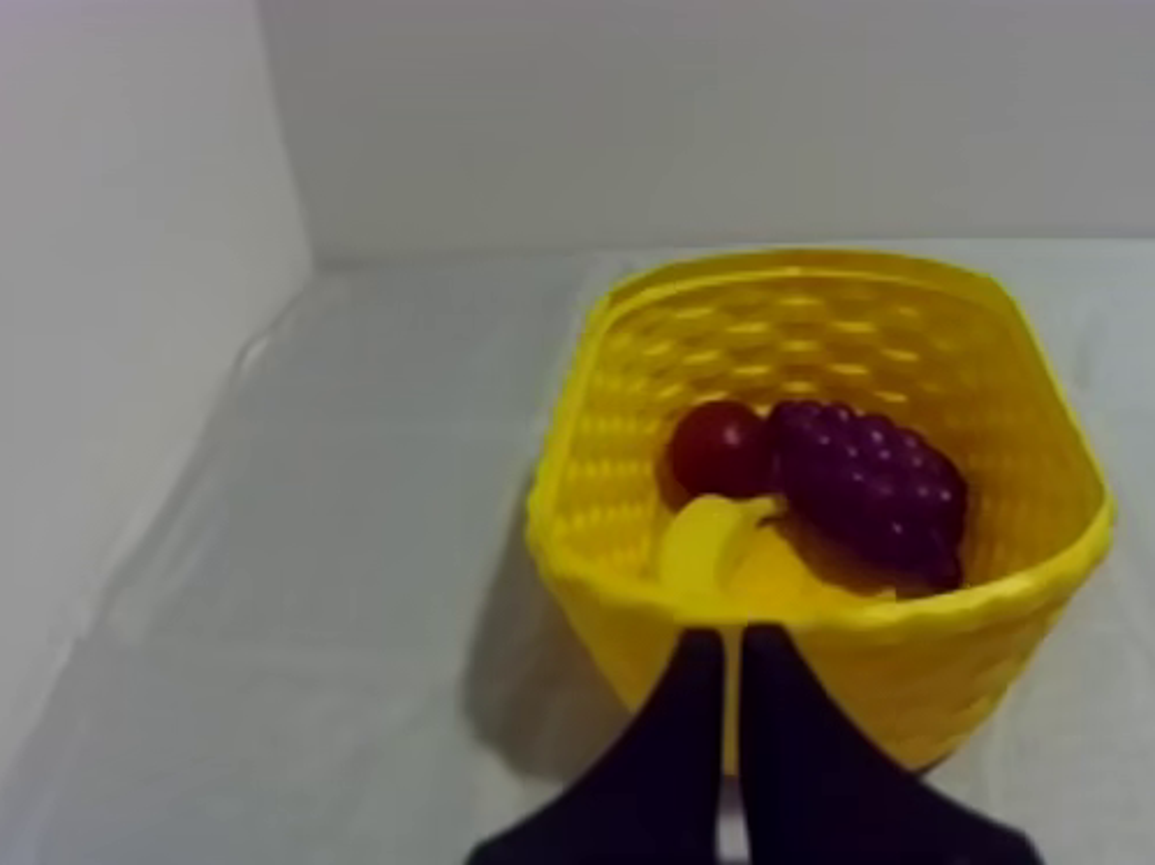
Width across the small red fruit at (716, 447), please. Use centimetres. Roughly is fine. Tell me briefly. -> Side to side, the width of the small red fruit at (716, 447) is about 5 centimetres.
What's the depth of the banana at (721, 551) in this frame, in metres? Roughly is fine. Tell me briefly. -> From the viewpoint of this photo, the banana at (721, 551) is 0.37 metres away.
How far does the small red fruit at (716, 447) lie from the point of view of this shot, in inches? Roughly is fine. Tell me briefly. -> The small red fruit at (716, 447) has a depth from the camera of 16 inches.
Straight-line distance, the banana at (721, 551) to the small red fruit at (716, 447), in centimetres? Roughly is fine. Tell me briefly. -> Going straight from the banana at (721, 551) to the small red fruit at (716, 447) covers 6 centimetres.
